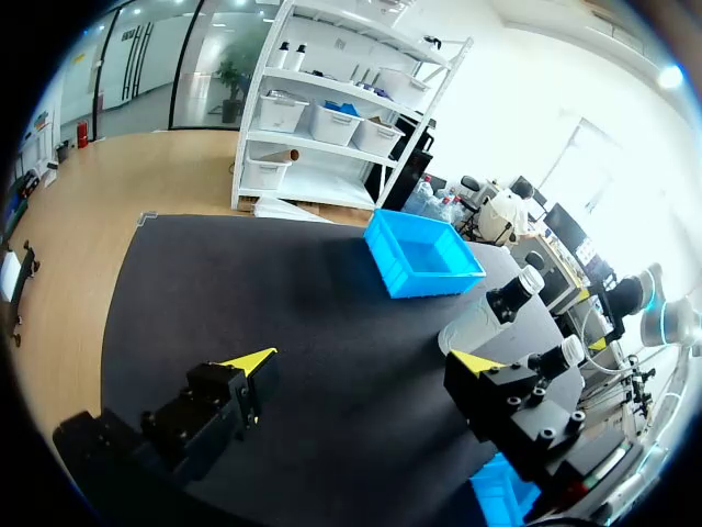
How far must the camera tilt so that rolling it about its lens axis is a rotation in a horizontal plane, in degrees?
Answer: 48
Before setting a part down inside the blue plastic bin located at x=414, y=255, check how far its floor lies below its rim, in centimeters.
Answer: 7
